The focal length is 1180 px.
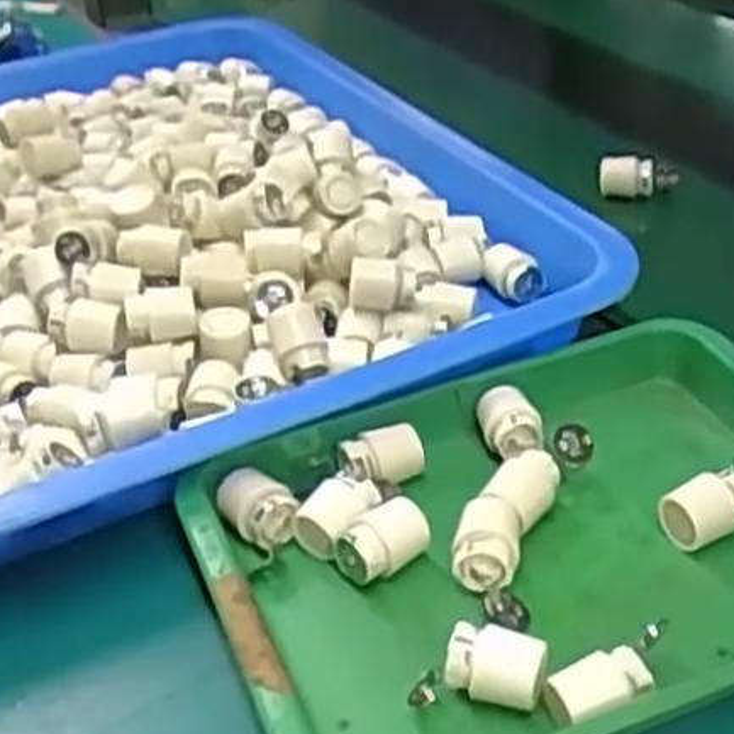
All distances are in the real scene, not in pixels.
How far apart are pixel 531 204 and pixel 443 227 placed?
0.044m

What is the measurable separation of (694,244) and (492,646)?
34.1cm

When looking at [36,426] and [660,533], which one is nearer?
[660,533]

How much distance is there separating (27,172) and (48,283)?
13.4cm

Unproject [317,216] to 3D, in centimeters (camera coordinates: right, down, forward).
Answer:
(-2.2, -7.0, 55.4)

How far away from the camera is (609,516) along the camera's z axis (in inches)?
15.85

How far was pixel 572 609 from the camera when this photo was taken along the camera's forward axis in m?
0.372

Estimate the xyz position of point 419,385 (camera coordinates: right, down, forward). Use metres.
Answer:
(0.020, 0.007, 0.438)

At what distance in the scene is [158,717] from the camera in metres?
0.354

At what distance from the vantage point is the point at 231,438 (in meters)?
0.408

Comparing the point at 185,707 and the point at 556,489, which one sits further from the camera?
the point at 556,489

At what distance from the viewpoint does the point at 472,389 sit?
17.62 inches

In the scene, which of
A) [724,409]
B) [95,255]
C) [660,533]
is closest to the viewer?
[660,533]

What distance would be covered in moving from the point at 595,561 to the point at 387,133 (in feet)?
1.150

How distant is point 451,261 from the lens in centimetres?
54.4

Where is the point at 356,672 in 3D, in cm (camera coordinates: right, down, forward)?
(-0.3, 9.2, 35.7)

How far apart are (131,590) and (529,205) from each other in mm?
253

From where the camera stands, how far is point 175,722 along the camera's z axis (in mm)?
351

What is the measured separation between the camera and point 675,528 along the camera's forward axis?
0.383 m

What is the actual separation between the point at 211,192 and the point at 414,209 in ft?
0.316

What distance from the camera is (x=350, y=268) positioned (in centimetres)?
50.0

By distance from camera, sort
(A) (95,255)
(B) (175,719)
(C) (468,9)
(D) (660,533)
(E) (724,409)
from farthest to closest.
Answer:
(C) (468,9) > (A) (95,255) > (E) (724,409) > (D) (660,533) > (B) (175,719)

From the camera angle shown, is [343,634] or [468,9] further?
[468,9]
